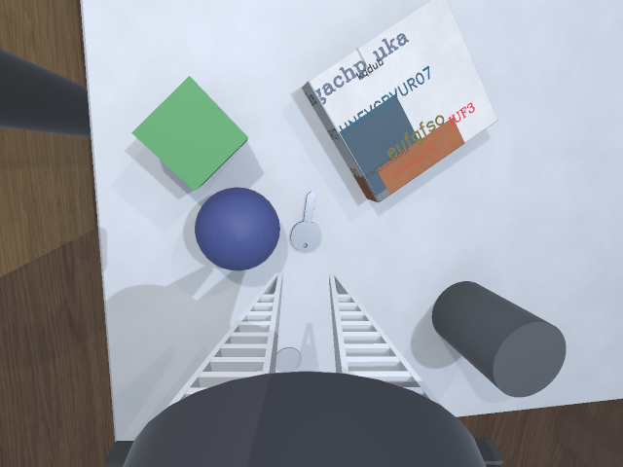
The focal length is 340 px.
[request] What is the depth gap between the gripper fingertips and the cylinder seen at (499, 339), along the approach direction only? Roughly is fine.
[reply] About 4 centimeters.
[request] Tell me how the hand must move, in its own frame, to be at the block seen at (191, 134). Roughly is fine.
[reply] 7 centimeters left, then 5 centimeters up, then 7 centimeters forward.
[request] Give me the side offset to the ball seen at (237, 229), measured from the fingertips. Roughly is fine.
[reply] 4 centimeters left.
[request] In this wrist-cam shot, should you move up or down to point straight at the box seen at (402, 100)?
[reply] Up.
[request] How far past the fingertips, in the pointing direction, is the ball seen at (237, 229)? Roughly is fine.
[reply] About 5 centimeters.
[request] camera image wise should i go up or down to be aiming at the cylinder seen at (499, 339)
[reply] Down.
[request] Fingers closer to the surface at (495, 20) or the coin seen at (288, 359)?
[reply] The coin seen at (288, 359).
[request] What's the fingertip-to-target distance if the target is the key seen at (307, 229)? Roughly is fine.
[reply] About 11 centimeters.
